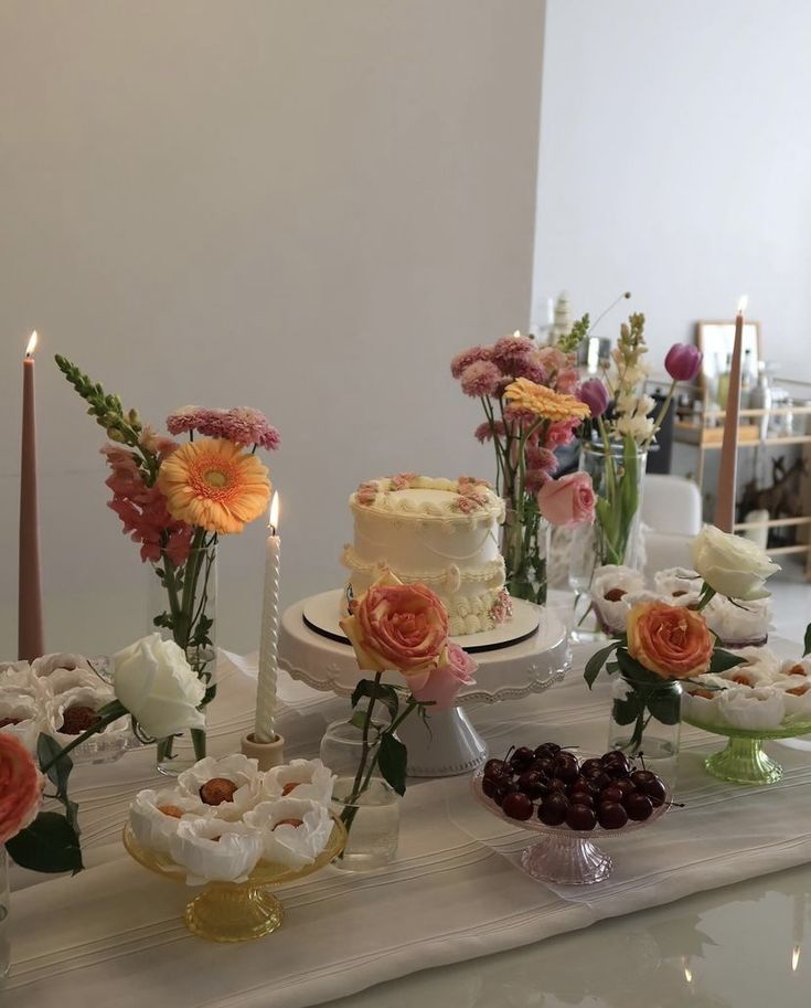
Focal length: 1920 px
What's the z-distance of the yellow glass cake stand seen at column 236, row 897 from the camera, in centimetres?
Roughly 156.0 centimetres
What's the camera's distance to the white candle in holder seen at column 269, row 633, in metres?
Roughly 1.639 metres
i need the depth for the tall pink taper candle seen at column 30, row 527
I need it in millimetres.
Roughly 1841 millimetres
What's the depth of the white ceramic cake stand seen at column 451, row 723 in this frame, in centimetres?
Roughly 189.6 centimetres
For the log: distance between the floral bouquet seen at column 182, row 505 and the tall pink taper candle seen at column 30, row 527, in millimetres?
Roughly 211 millimetres
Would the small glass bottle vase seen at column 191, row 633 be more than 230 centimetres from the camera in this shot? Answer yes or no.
No
